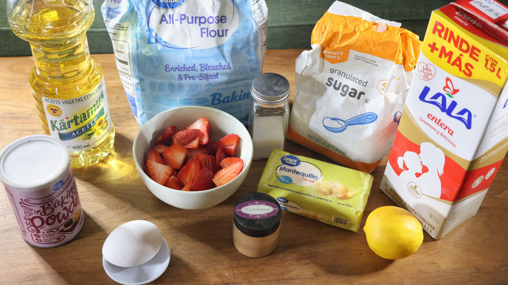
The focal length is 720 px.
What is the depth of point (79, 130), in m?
0.779
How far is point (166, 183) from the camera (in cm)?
76.2
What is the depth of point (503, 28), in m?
0.655
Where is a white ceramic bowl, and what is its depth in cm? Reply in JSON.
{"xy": [217, 133], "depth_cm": 83.3}
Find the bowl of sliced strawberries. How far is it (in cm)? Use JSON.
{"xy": [193, 155], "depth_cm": 79.1}
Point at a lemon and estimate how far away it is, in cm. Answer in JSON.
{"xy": [393, 232], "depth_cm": 71.5}
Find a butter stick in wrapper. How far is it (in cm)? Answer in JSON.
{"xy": [317, 189], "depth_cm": 77.0}
